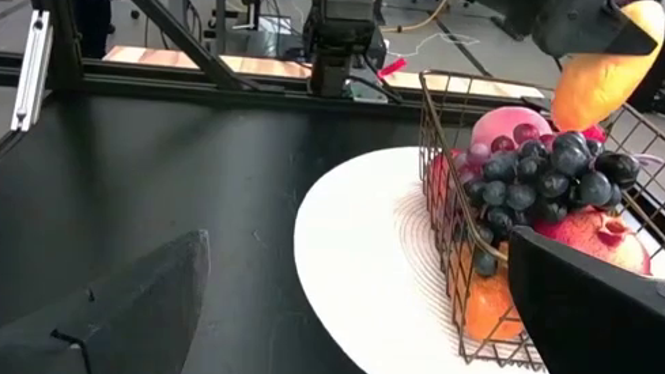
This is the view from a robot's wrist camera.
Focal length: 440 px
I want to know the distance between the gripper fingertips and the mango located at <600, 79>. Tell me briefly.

The mango located at <600, 79> is located 32.5 cm from the end effector's fingertips.

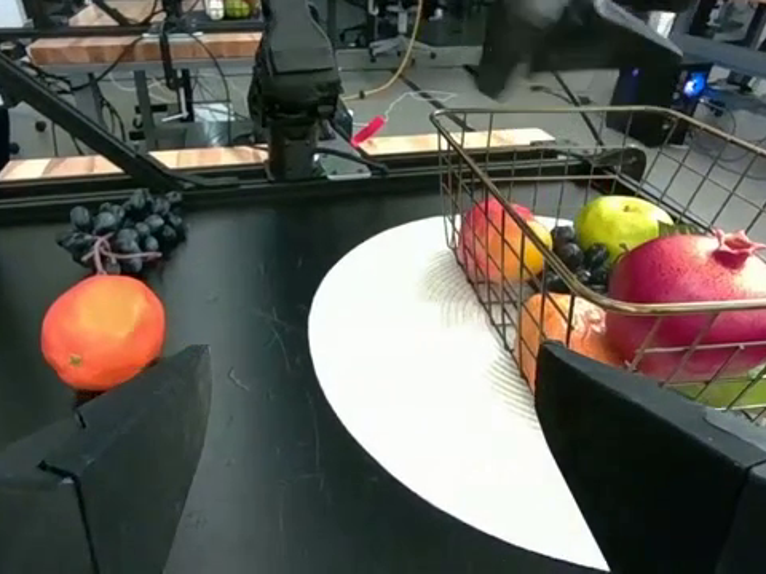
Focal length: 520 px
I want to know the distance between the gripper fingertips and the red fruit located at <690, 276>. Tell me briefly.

The red fruit located at <690, 276> is located 21.1 cm from the end effector's fingertips.

